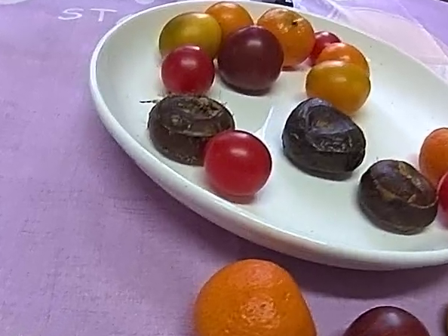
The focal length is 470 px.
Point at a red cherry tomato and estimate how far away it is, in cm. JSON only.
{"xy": [237, 163], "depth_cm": 19.8}
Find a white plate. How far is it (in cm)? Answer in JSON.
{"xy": [308, 217], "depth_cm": 21.5}
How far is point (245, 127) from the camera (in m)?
0.258
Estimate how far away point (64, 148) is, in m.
0.230
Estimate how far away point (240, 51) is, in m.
0.266
